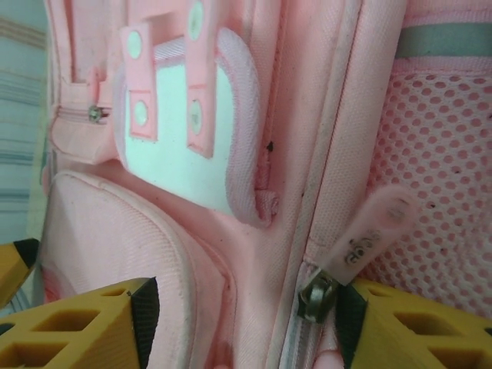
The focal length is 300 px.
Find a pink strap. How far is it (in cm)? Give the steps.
Position in the image: (135, 36)
Edge pixels: (135, 25), (146, 138)
Span in the image = √((146 − 135)² + (138 − 25)²) = 114 px
Physical span ≈ 5.5 cm
Depth = focal length × physical span ÷ span in the image = 300 × 5.5 ÷ 114 = 14.5 cm
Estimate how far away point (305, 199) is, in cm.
9.2
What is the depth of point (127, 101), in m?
0.161
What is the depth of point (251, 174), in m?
0.098
